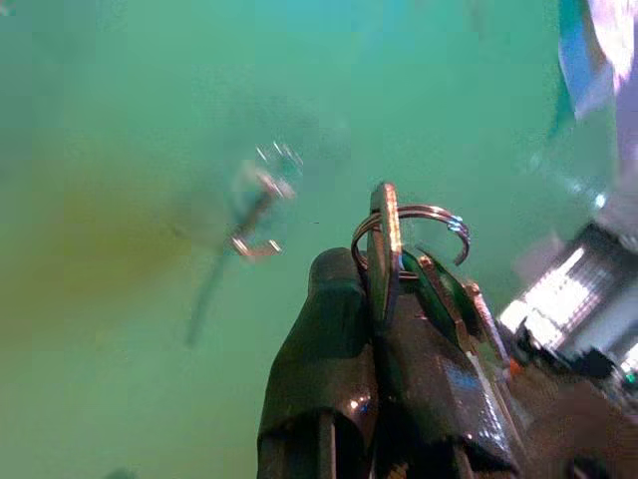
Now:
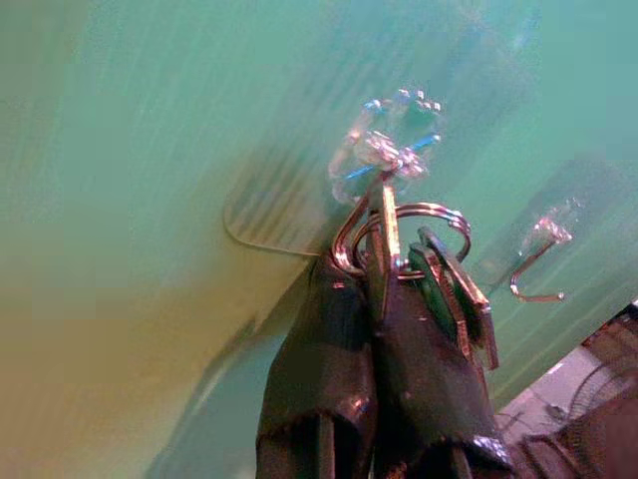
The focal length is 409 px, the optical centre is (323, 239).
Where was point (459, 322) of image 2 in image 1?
on the gripper
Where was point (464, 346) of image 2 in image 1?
on the gripper
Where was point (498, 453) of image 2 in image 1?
on the gripper
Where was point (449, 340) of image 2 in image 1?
on the gripper
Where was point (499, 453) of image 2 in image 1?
on the gripper
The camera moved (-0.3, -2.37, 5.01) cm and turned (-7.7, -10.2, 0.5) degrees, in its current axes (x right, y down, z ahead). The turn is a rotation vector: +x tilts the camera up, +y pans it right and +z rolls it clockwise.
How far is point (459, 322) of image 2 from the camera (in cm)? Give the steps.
In image 1: it moves with the camera, so can't triangulate
Depth ≈ 7.1 cm
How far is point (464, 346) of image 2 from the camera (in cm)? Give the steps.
In image 1: it moves with the camera, so can't triangulate
Depth ≈ 7.0 cm
